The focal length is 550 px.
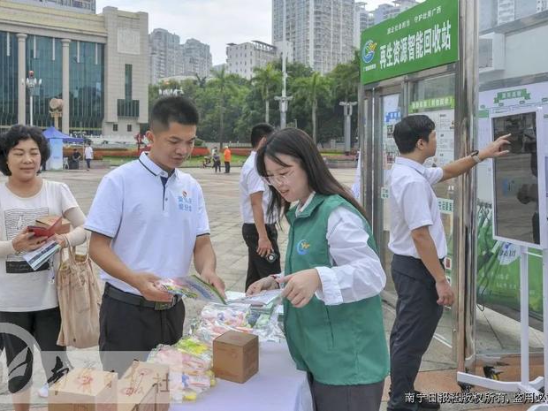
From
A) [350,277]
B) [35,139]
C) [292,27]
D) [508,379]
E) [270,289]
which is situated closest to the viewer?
[350,277]

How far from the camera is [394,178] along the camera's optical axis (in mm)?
3156

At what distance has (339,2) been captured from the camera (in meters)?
75.3

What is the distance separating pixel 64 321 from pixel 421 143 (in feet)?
7.05

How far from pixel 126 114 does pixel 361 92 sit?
67560 mm

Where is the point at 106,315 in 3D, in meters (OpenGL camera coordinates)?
(-0.72, -0.47, -2.39)

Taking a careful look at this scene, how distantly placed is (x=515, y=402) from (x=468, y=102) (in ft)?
6.20

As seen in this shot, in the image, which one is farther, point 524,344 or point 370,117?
point 370,117

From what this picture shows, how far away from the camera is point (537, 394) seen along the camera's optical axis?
319cm

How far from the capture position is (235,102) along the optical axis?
204 ft

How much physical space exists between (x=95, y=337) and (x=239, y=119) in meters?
56.4

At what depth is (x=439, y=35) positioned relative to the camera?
13.1 feet

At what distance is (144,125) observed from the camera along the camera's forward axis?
72487 mm

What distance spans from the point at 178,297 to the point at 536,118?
195 centimetres

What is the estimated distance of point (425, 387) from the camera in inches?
145

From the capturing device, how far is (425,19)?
13.7ft

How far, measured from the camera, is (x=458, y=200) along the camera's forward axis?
146 inches

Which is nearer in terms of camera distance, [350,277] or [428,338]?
[350,277]

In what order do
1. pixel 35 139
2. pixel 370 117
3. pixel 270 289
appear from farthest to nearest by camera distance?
pixel 370 117 → pixel 35 139 → pixel 270 289

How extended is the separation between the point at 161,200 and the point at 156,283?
1.33 feet

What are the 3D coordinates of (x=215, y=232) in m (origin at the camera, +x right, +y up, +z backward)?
(-1.09, -0.51, -10.22)

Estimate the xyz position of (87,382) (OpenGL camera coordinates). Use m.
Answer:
(-0.50, -0.47, -1.48)

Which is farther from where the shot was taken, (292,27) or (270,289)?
(292,27)
